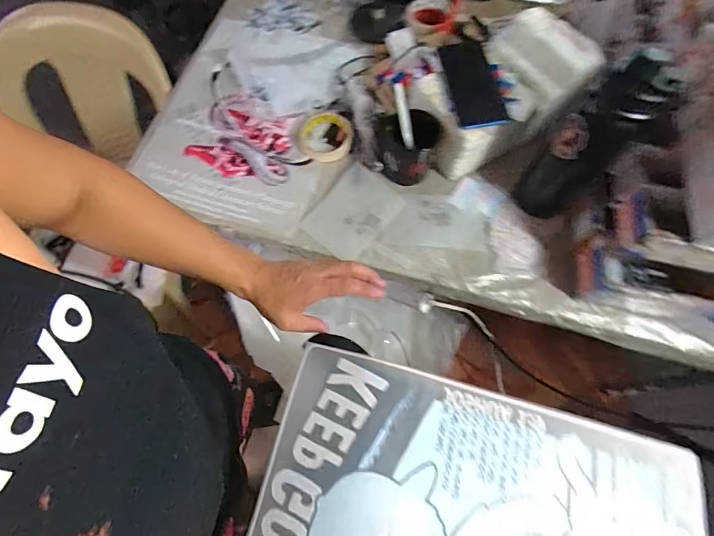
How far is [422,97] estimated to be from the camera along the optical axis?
61.2cm

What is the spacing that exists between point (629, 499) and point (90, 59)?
114.2cm

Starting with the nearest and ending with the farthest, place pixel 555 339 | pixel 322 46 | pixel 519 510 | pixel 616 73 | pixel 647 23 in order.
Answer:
1. pixel 519 510
2. pixel 616 73
3. pixel 647 23
4. pixel 322 46
5. pixel 555 339

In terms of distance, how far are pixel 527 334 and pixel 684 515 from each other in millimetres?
954

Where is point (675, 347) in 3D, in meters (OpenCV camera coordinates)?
(0.446, 0.109, 0.625)

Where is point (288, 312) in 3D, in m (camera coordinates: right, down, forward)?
(-0.082, 0.051, 0.478)

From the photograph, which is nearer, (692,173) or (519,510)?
(519,510)

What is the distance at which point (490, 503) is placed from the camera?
0.41 meters

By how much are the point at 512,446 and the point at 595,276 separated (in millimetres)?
299

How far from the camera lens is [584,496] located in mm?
417

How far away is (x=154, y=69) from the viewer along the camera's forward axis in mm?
767

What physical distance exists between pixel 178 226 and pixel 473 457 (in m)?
0.38

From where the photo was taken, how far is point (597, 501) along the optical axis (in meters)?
0.42

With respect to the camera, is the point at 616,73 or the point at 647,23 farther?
the point at 647,23

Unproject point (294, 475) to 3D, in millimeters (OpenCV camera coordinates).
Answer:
(-66, 209, 424)

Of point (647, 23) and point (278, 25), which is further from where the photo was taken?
point (278, 25)

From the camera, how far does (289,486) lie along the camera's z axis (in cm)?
42.0

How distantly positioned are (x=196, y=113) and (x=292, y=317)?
0.49 meters

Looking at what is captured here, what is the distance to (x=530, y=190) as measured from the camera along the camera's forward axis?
0.68 meters

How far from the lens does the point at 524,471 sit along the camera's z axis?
42.1 centimetres

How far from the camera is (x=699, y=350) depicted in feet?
2.05

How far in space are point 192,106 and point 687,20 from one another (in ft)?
2.54

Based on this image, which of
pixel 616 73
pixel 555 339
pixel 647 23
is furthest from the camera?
pixel 555 339
